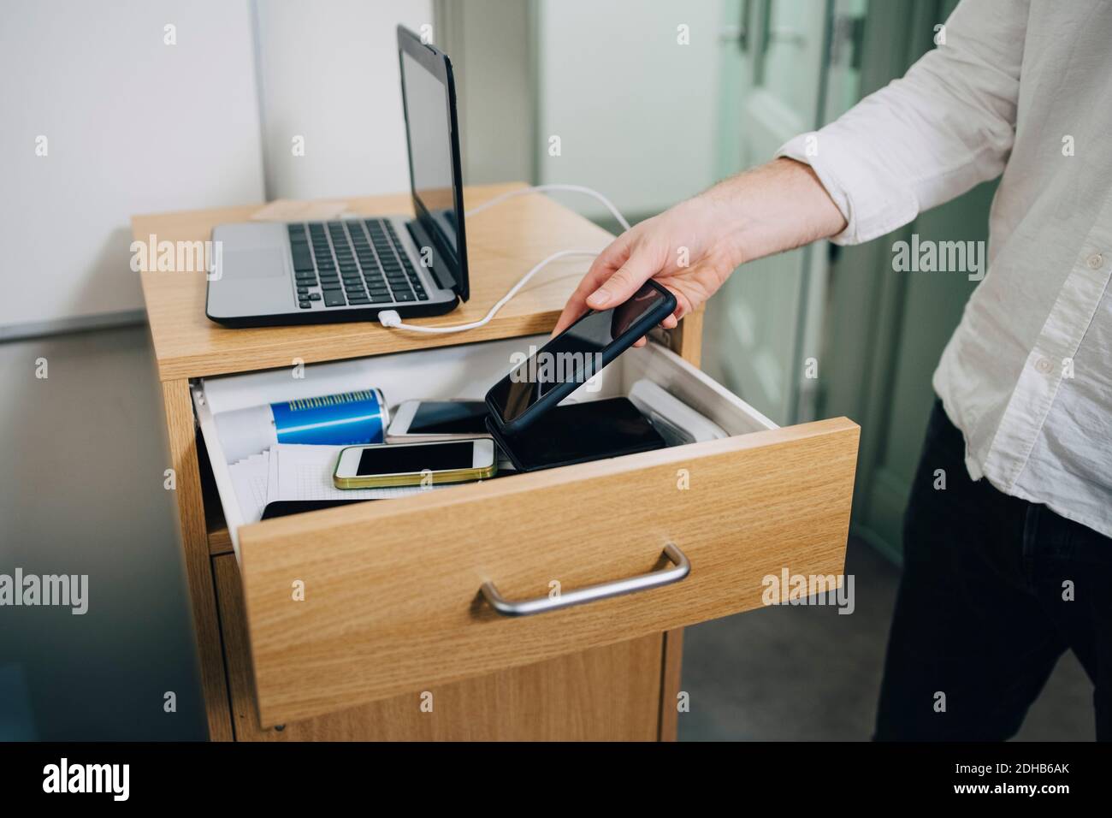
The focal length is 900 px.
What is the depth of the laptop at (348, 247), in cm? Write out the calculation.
Endpoints: (400, 26), (400, 318)
Physical span ≈ 25.2 cm
Span in pixels = 318 − 26 = 292 px
Depth = focal length × physical span ÷ span in pixels = 900 × 25.2 ÷ 292 = 77.7 cm
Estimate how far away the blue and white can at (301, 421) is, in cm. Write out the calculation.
Endpoints: (218, 437), (385, 415)
Physical span ≈ 13.8 cm
Span in pixels = √((385 − 218)² + (437 − 415)²) = 168 px
Depth = focal length × physical span ÷ span in pixels = 900 × 13.8 ÷ 168 = 73.9 cm
